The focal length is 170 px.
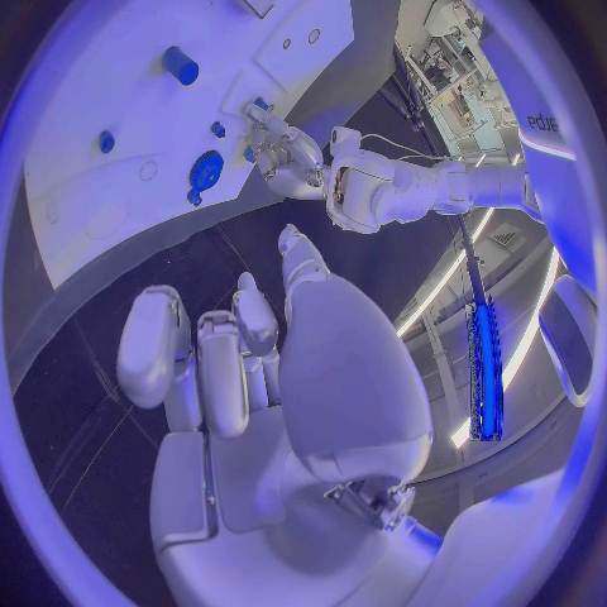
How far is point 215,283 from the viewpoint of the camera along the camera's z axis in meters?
0.786

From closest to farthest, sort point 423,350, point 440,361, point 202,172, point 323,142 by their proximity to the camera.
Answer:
1. point 202,172
2. point 323,142
3. point 440,361
4. point 423,350

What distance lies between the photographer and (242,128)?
0.694ft

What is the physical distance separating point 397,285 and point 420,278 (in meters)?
0.230

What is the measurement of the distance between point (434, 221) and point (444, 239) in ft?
0.629

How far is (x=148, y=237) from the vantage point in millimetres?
207

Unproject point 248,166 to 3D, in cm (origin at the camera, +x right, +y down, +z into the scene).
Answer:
(-10.7, -24.2, 32.0)

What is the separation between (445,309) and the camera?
2547 millimetres

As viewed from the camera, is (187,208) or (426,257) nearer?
(187,208)

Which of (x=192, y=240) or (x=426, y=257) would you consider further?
(x=426, y=257)

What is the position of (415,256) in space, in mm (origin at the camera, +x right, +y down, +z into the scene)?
(862, -277, 1053)

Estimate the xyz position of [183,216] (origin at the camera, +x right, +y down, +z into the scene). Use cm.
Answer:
(-21.2, -13.0, 26.2)

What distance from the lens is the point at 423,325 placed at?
100.35 inches

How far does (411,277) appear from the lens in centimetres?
110.3

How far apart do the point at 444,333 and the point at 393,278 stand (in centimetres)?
226.0

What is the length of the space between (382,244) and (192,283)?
1.103 m

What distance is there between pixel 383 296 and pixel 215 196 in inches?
44.98

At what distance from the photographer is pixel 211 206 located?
0.323 metres

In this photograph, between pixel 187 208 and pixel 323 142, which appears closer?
pixel 187 208

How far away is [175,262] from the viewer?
61.3 cm

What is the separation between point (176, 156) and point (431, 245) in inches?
58.80

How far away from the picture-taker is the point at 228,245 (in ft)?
2.803

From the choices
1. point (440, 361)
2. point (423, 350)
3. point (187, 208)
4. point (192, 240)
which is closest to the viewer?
point (187, 208)
